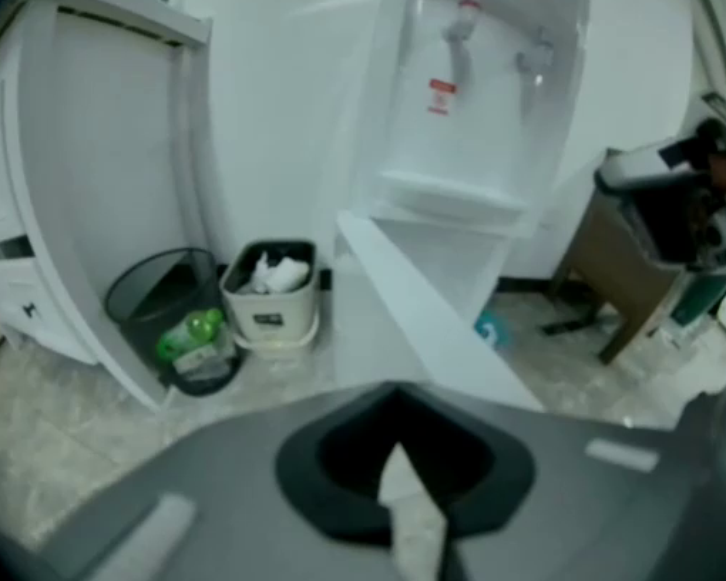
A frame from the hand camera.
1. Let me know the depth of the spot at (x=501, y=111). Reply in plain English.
The distance from the camera to the spot at (x=501, y=111) is 19.9cm.
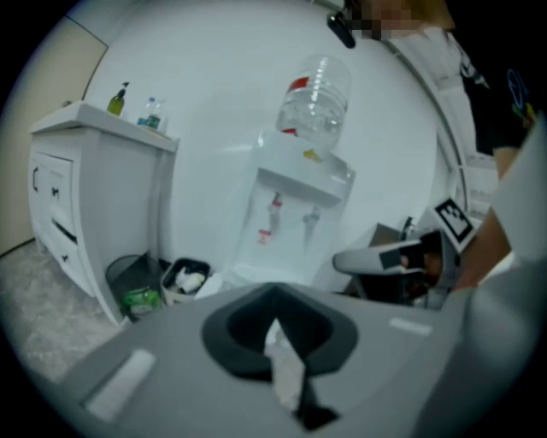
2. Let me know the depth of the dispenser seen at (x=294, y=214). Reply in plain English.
The distance from the camera to the dispenser seen at (x=294, y=214) is 36.8cm.
